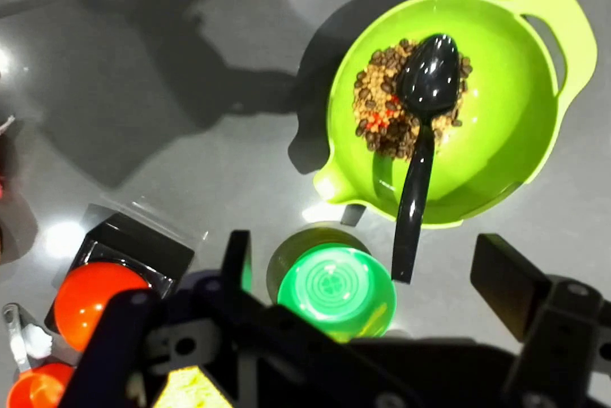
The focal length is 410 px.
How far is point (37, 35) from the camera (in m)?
0.399
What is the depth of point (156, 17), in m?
0.396
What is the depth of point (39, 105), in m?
0.414
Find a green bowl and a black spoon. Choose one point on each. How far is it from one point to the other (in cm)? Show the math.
Green bowl: pixel (513, 130), depth: about 38.4 cm
Black spoon: pixel (422, 159), depth: about 34.9 cm
Difference across the image: about 10.1 cm
Depth difference = 38.4 - 34.9 = 3.5 cm
Straight-line distance = sqrt(difference across the image^2 + depth difference^2) = sqrt(10.1^2 + 3.5^2) = 10.7 cm
